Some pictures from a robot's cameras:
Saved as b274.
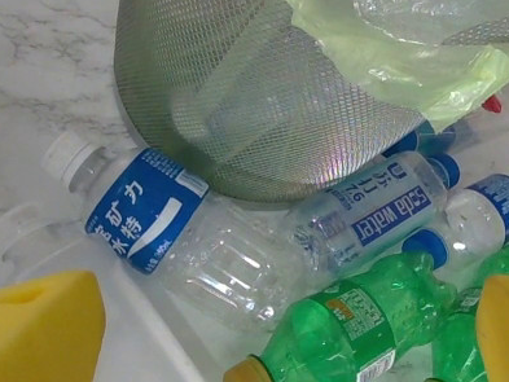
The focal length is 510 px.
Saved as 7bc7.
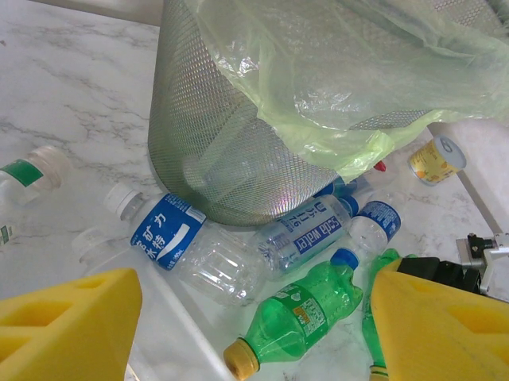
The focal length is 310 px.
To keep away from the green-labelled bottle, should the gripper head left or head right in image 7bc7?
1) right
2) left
1)
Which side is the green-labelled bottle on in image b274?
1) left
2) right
2)
